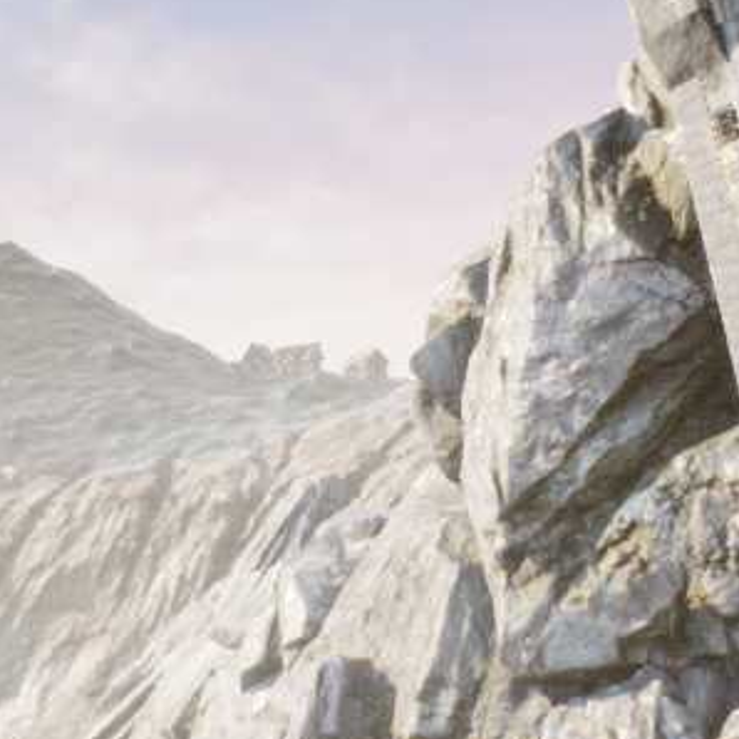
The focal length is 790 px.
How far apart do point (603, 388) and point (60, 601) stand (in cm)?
4207

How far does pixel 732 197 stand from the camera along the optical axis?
15696mm

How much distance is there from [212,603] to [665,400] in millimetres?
32701

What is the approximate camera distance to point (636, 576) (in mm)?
19770

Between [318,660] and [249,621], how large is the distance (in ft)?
33.3

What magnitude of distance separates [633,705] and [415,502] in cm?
1518

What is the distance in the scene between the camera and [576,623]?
20778 mm

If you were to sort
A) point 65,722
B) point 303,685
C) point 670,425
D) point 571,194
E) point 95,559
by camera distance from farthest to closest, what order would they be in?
point 95,559
point 65,722
point 303,685
point 571,194
point 670,425

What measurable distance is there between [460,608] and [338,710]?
509cm

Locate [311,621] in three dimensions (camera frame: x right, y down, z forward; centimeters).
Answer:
(-239, 946, 3223)

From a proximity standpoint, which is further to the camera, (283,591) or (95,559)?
(95,559)

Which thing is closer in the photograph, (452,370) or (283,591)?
(452,370)

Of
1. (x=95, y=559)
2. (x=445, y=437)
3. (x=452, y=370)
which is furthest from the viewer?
(x=95, y=559)

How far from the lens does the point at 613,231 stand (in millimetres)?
19579

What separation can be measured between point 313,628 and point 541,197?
62.5ft

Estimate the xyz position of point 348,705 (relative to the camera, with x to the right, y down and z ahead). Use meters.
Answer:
(-0.80, 10.42, 26.97)

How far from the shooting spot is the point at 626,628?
2006 cm

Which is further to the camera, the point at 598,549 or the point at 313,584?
the point at 313,584

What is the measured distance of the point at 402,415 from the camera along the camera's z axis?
70053 millimetres

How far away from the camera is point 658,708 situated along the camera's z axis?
63.4 feet

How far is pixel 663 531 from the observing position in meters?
19.3

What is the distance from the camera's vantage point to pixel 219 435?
258 feet

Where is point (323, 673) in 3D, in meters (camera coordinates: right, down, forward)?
(-1.63, 9.70, 27.58)
